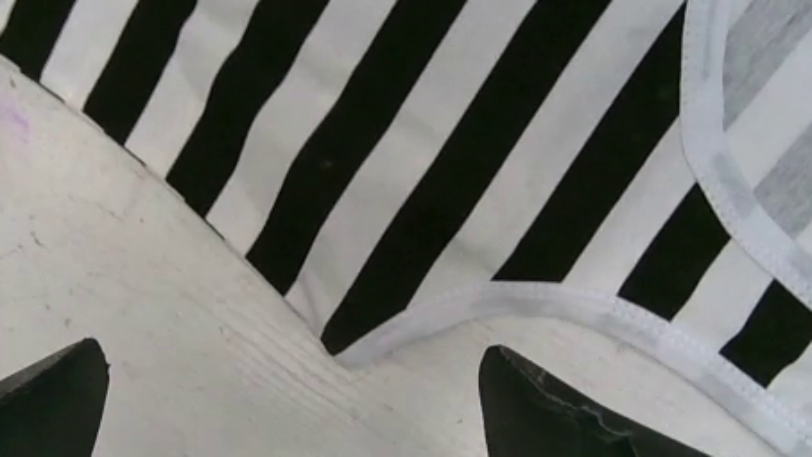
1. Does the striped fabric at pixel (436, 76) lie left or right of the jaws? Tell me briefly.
Measured against the claw, the striped fabric lies right.
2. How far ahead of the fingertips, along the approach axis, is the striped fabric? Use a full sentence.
Along where the gripper points, the separation between its tips and the striped fabric is 119 mm.
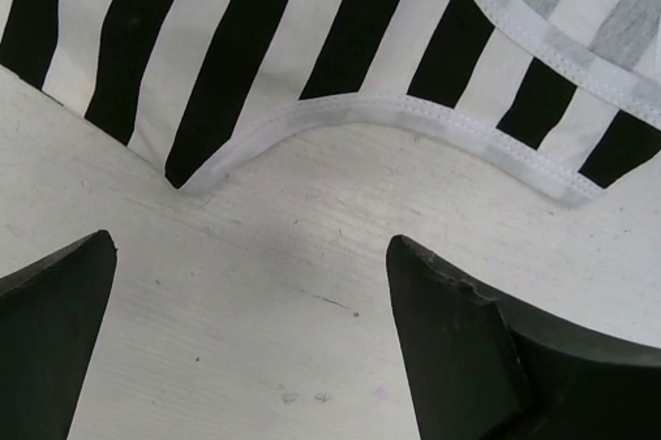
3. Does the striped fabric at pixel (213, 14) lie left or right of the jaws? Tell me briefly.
Measured against the claw, the striped fabric lies left.
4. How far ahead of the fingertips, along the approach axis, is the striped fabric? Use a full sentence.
Along where the gripper points, the separation between its tips and the striped fabric is 91 mm.
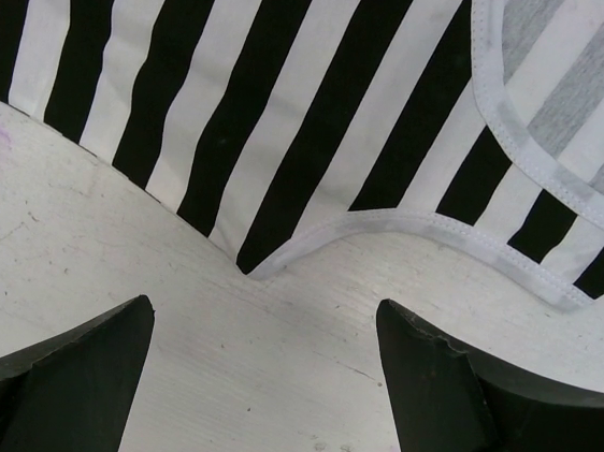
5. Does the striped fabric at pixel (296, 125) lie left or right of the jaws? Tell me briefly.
Measured against the claw, the striped fabric lies right.
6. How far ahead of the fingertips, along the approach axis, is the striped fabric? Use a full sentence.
Along where the gripper points, the separation between its tips and the striped fabric is 93 mm.
